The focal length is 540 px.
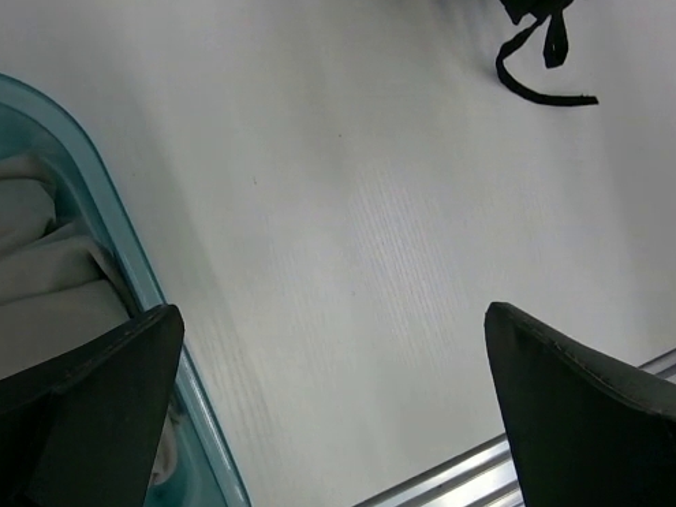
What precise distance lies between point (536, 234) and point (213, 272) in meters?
0.28

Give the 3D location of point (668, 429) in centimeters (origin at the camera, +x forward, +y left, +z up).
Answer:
(6.8, -4.2, -2.2)

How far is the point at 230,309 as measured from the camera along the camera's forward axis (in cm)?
39.7

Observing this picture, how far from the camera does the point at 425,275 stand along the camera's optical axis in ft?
1.46

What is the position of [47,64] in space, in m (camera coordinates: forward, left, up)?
(0.353, 0.197, 0.128)

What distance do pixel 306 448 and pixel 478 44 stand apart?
0.36m

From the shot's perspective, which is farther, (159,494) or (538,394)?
(159,494)

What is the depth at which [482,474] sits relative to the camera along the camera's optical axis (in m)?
0.47

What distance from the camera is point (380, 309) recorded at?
1.425 ft

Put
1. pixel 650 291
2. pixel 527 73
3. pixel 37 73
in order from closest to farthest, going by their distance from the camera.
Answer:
pixel 37 73, pixel 527 73, pixel 650 291

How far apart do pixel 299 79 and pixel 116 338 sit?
1.086ft

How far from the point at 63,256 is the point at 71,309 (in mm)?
30

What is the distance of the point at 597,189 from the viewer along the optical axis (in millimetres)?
497

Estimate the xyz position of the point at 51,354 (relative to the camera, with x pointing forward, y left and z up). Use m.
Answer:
(0.286, 0.156, -0.055)

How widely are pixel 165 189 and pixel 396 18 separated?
230 millimetres

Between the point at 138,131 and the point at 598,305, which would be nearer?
the point at 138,131

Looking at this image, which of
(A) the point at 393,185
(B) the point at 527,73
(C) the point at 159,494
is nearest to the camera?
(C) the point at 159,494

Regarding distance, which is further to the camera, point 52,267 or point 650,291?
point 650,291

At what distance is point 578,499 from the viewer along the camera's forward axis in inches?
3.70

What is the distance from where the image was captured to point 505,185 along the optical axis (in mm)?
467

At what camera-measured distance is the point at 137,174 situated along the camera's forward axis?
374 millimetres

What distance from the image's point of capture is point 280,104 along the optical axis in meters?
0.40

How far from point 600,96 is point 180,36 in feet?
1.23
